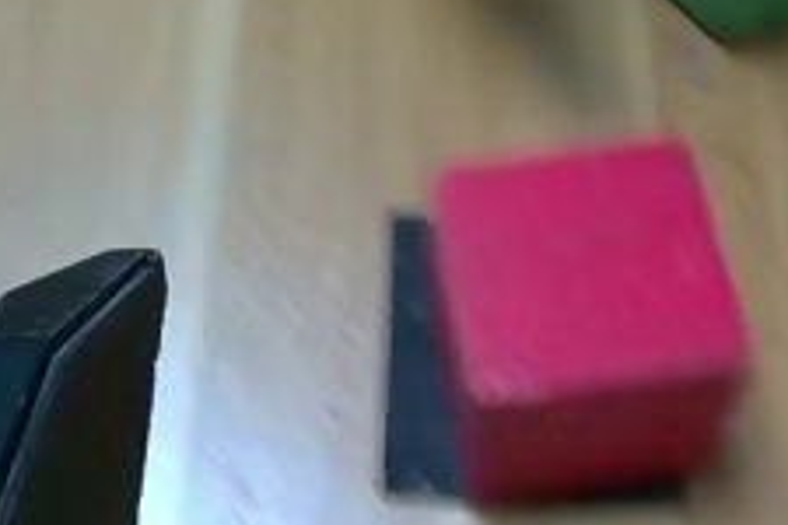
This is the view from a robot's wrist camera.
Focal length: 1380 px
Question: Looking at the red block, how wide is it?
Answer: ~1.7 inches.

